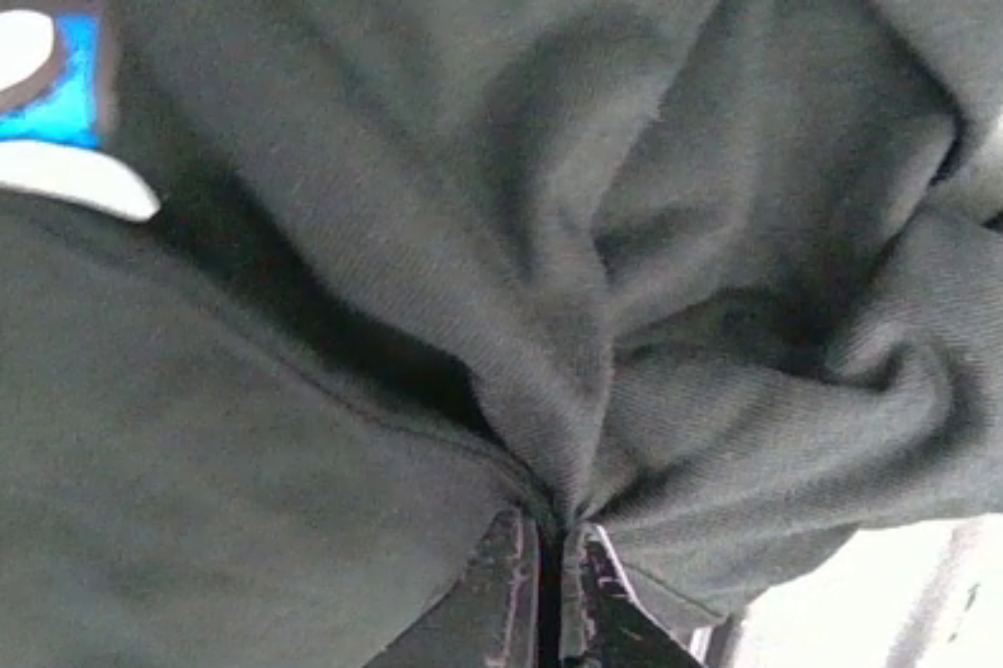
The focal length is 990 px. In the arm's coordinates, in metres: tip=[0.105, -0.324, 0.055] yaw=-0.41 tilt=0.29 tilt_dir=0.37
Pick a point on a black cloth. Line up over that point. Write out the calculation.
Black cloth: pixel (549, 115)
Going straight down, the gripper lands at: (534, 469)
Offset right in the image ≈ 0.006 m
Offset up in the image ≈ 0.052 m
Image right, in the arm's axes = (cos(yaw), sin(yaw)) = (cos(-0.41), sin(-0.41)) = (0.917, -0.399)
Image up, in the arm's axes = (-sin(yaw), cos(yaw)) = (0.399, 0.917)
Move = offset right × image right + offset up × image up = 0.006 × (0.917, -0.399) + 0.052 × (0.399, 0.917) = (0.026, 0.045) m
Target = tip + move = (0.105, -0.324) + (0.026, 0.045) = (0.131, -0.279) m
Distance to move = √(0.026² + 0.045²) = 0.052 m
Already lined up (within 0.02 m)? 0.052 ≥ 0.02, so no
